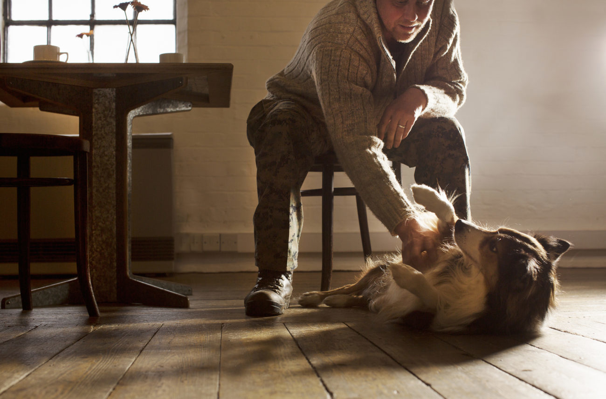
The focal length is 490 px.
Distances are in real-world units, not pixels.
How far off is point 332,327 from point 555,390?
23.2 inches

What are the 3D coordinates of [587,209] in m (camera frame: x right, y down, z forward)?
(2.04, 0.07, 3.49)

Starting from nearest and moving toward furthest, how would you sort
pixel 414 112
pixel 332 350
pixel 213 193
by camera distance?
1. pixel 332 350
2. pixel 414 112
3. pixel 213 193

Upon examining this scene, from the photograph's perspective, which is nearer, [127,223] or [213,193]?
[127,223]

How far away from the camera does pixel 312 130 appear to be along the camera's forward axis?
165cm

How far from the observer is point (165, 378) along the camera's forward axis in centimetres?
83

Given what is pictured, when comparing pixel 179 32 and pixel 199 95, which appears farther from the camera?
pixel 179 32

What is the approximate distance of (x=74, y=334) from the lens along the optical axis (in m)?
1.20

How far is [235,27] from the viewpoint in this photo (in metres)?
3.27

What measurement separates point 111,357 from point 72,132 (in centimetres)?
261

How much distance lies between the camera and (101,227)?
1779 millimetres

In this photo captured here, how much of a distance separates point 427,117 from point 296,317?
31.7 inches

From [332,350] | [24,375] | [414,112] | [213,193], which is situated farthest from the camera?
[213,193]

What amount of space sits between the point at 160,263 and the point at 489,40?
2670 mm

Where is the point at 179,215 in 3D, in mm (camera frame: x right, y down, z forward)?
(-820, 108, 3244)

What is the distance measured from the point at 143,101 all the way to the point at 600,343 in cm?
158

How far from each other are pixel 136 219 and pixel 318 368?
7.33 feet

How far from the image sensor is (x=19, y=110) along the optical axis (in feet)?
10.4

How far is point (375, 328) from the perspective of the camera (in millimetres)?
1241

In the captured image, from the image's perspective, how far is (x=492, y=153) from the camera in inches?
136

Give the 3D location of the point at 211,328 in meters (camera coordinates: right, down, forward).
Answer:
(-0.24, 0.33, 1.25)

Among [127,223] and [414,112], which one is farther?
[127,223]

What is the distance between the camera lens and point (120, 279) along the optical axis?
1.80m
